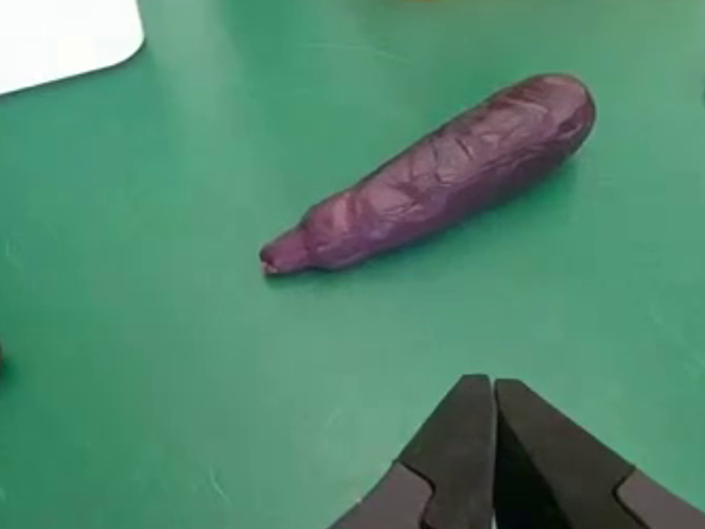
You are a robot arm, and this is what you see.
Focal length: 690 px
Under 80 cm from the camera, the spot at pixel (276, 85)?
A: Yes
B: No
A

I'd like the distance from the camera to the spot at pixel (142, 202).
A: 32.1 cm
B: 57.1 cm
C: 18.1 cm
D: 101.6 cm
A

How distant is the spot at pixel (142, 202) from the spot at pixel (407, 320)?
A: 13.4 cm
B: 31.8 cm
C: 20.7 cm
A

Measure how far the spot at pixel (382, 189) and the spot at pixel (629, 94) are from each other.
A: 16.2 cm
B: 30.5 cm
A

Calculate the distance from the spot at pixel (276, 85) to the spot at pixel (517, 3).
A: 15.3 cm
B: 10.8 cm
A

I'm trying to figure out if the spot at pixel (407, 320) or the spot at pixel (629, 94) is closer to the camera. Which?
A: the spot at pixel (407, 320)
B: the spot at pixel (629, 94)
A

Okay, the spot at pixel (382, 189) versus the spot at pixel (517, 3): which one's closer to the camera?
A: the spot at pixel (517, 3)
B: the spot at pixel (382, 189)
B

